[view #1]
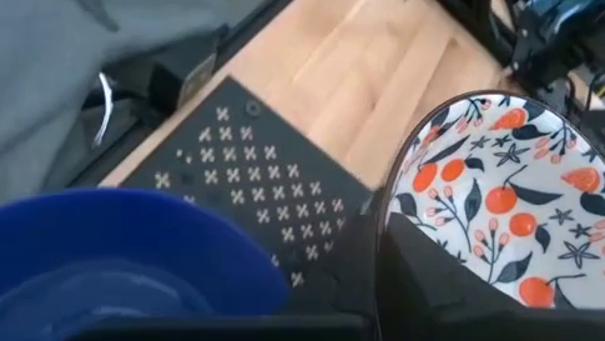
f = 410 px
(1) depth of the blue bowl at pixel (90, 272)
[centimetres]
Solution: 15.1 cm
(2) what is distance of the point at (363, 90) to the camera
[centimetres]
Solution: 46.8 cm
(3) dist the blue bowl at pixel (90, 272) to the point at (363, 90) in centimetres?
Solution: 37.2 cm
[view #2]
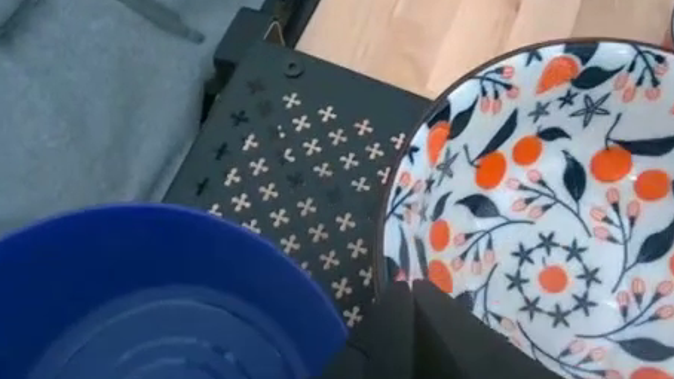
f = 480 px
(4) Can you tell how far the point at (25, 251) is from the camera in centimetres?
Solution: 12.7 cm
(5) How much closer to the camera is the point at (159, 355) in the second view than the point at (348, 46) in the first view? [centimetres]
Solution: 32.8 cm
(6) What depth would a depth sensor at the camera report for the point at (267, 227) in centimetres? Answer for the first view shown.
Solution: 20.4 cm
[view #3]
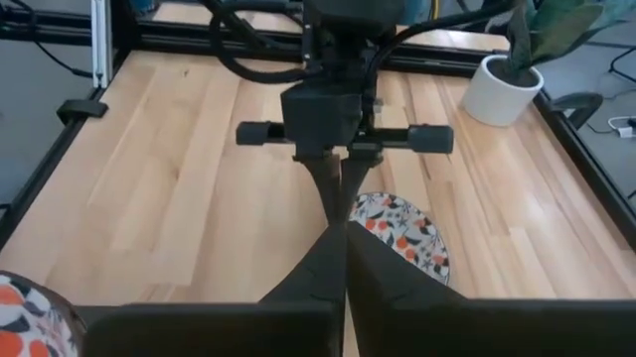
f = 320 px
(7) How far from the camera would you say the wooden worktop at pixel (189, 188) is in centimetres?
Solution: 39.2 cm
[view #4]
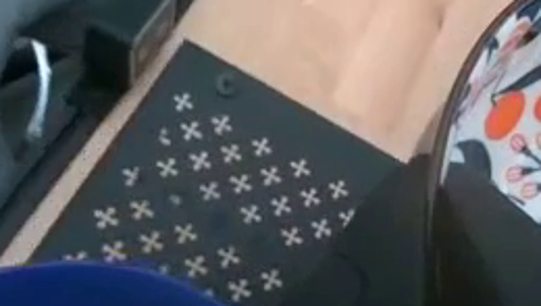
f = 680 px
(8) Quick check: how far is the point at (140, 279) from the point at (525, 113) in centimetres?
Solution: 9.6 cm
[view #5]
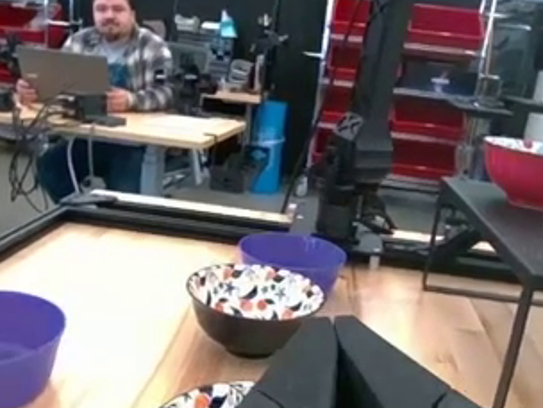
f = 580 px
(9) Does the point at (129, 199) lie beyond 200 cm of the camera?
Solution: no
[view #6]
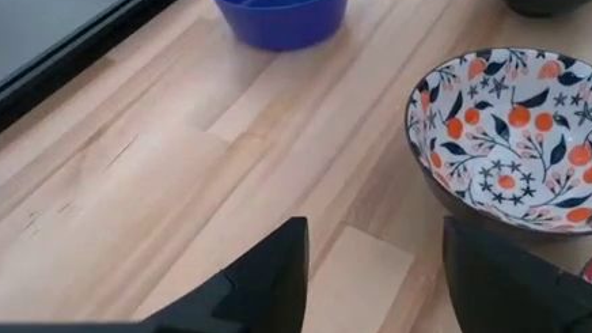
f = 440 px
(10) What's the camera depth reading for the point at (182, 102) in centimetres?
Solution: 32.5 cm
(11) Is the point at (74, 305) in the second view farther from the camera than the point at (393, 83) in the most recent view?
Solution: no
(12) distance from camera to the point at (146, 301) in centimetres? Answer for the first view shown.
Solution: 15.8 cm
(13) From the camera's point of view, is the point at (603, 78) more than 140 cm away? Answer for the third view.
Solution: yes
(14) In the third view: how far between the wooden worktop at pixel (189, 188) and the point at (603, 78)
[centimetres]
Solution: 322.3 cm
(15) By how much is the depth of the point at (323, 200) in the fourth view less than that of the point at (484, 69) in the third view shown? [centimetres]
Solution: 25.6 cm
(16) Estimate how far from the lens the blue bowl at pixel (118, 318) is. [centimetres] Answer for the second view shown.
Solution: 15.6 cm
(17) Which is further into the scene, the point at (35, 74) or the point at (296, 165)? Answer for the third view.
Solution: the point at (35, 74)
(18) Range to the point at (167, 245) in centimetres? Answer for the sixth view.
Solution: 25.3 cm
